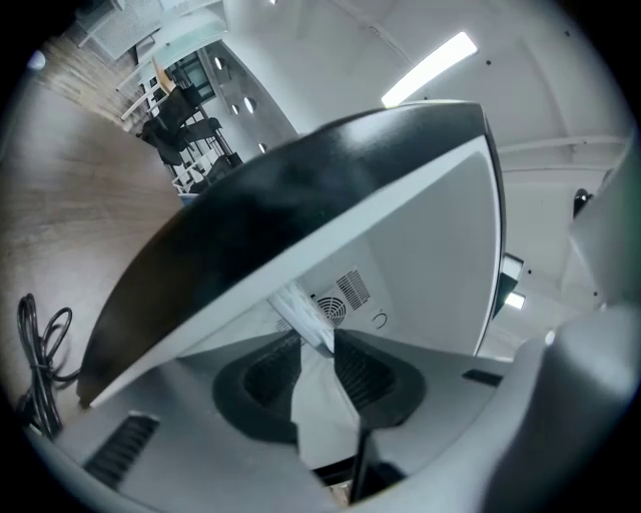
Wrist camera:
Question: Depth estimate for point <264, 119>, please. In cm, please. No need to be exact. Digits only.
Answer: 247

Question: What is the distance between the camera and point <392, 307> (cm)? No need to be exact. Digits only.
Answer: 33

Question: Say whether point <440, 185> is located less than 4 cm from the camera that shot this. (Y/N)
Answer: N

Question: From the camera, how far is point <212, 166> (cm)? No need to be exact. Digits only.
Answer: 156

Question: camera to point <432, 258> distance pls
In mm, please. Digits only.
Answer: 144

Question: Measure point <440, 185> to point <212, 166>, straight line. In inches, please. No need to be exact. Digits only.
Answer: 93

